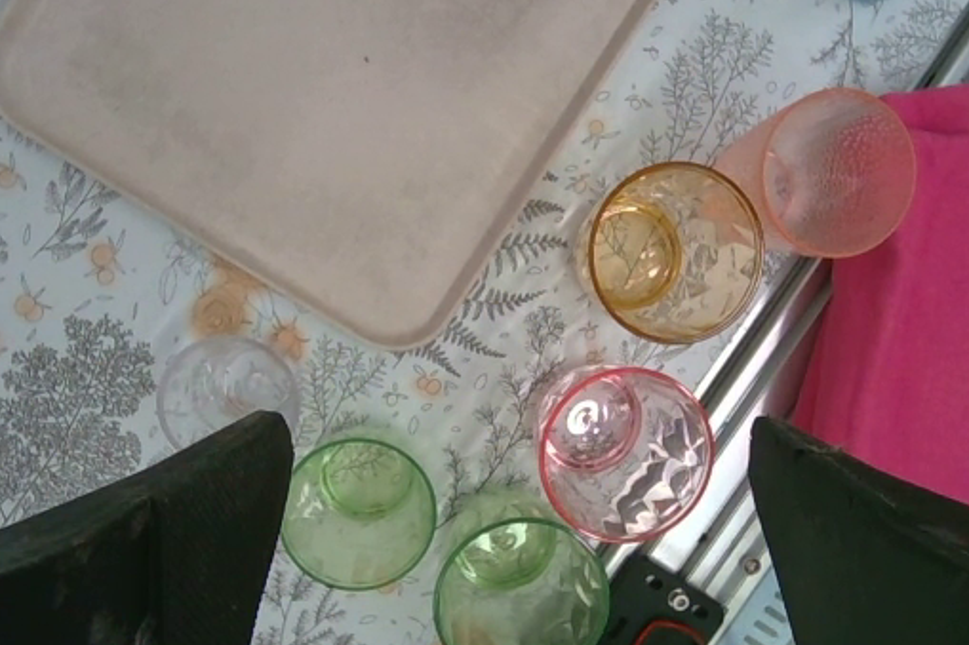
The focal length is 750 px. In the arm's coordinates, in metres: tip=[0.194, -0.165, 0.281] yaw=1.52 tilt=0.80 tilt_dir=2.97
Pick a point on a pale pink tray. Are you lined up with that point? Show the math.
Pale pink tray: at (334, 73)
Where the gripper would land if lowered straight down: (465, 332)
Error right in the image ≈ -0.069 m
Error up in the image ≈ 0.140 m
Image right, in the arm's axes = (cos(yaw), sin(yaw)) = (cos(1.52), sin(1.52)) = (0.051, 0.999)
Image up, in the arm's axes = (-sin(yaw), cos(yaw)) = (-0.999, 0.051)
Move = error right × image right + error up × image up = -0.069 × (0.051, 0.999) + 0.140 × (-0.999, 0.051) = (-0.143, -0.062) m
New position = tip + move = (0.194, -0.165) + (-0.143, -0.062) = (0.051, -0.227) m
Distance to move = √((-0.143)² + (-0.062)²) = 0.156 m
Lined up (within 0.02 m)? 0.156 ≥ 0.02, so no
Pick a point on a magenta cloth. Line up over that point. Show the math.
Magenta cloth: at (968, 364)
Where the gripper would land if lowered straight down: (465, 332)
Error right in the image ≈ 0.274 m
Error up in the image ≈ -0.018 m
Image right, in the arm's axes = (cos(yaw), sin(yaw)) = (cos(1.52), sin(1.52)) = (0.051, 0.999)
Image up, in the arm's axes = (-sin(yaw), cos(yaw)) = (-0.999, 0.051)
Move = error right × image right + error up × image up = 0.274 × (0.051, 0.999) + (-0.018) × (-0.999, 0.051) = (0.032, 0.273) m
New position = tip + move = (0.194, -0.165) + (0.032, 0.273) = (0.226, 0.108) m
Distance to move = √(0.032² + 0.273²) = 0.275 m
Lined up before moving (within 0.02 m)? 0.275 ≥ 0.02, so no
